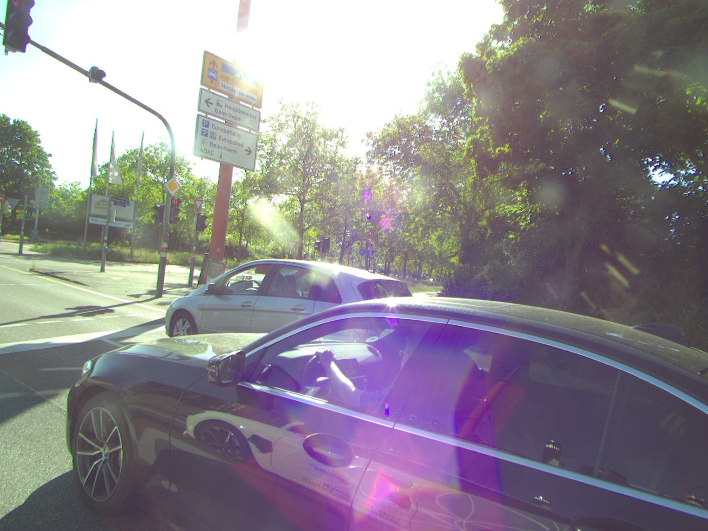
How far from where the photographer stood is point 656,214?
13834 mm

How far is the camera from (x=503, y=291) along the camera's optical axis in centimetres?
1518

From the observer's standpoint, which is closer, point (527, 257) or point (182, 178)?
point (527, 257)

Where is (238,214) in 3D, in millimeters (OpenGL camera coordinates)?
(-13998, 5960, -53990)

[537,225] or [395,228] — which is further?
[395,228]

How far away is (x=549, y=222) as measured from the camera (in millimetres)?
12748

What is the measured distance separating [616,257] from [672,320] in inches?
240

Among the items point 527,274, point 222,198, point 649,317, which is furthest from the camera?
point 222,198

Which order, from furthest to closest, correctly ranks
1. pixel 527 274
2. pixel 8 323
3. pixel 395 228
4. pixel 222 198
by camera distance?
pixel 222 198, pixel 395 228, pixel 527 274, pixel 8 323

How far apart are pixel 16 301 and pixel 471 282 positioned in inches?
566

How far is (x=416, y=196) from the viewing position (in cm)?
3449

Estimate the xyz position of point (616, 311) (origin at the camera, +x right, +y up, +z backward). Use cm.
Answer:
(769, -129, -1244)

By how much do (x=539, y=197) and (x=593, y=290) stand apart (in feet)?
16.8

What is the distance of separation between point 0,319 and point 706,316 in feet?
50.5

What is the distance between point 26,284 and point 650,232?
64.9 feet

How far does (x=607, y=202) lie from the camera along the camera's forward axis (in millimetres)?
11231

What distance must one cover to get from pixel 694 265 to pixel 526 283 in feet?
17.2

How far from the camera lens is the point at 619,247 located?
15223mm

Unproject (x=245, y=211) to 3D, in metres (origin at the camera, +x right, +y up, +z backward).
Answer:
(-14.05, 6.76, -57.52)

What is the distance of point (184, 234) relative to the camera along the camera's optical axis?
73.7m

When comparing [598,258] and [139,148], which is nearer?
[598,258]

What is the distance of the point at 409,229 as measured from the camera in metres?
33.0

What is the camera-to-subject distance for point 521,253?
1698 centimetres
